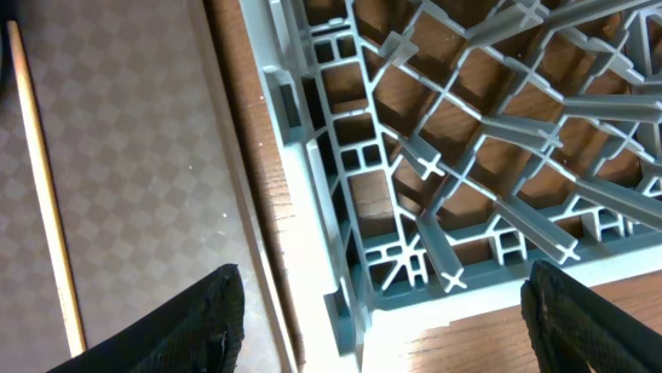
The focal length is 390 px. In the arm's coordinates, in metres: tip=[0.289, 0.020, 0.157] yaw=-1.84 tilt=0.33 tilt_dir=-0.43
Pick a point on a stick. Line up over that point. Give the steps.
Stick: pixel (44, 179)
Where the gripper would land: (365, 181)
Offset right in the picture: about -0.205 m
Offset up in the picture: about 0.000 m
Picture right, in the arm's axes = (cos(yaw), sin(yaw)) = (cos(-1.84), sin(-1.84)) = (-0.266, -0.964)
Picture up, in the arm's axes = (-sin(yaw), cos(yaw)) = (0.964, -0.266)
Move = offset right * picture right + offset up * picture up = -0.205 * (-0.266, -0.964) + 0.000 * (0.964, -0.266) = (0.055, 0.198) m
Target = tip + move = (0.289, 0.020) + (0.055, 0.198) = (0.344, 0.218) m
Length of the move = sqrt(0.055^2 + 0.198^2) = 0.205 m
Lined up already (within 0.02 m)? 0.205 >= 0.02, so no
